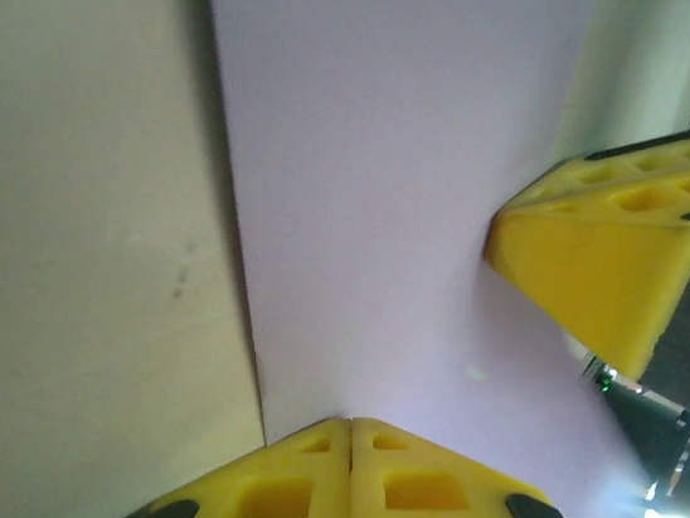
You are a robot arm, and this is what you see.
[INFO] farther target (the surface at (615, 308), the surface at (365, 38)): the surface at (615, 308)
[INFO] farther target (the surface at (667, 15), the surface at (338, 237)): the surface at (667, 15)
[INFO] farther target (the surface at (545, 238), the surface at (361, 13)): the surface at (545, 238)
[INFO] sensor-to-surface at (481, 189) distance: 10.2 centimeters
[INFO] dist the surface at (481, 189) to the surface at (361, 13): 5.4 centimeters
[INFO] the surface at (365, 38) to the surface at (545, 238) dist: 6.5 centimeters
